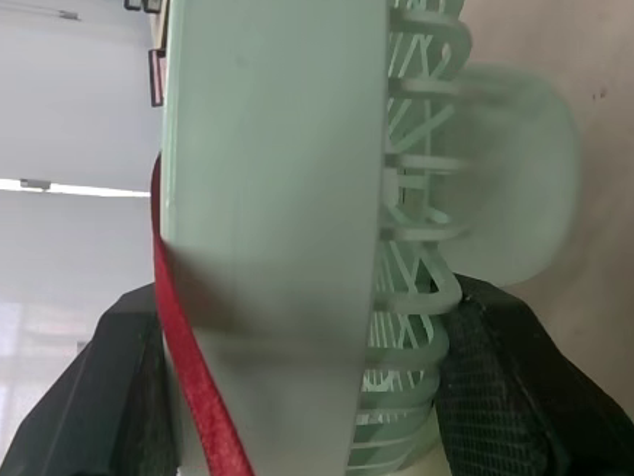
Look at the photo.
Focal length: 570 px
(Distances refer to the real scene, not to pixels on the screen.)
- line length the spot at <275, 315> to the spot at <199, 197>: 1.6 cm
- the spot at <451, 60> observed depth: 8.3 cm
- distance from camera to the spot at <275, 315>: 6.8 cm
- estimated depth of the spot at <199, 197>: 6.4 cm
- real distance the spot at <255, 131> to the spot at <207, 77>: 0.8 cm
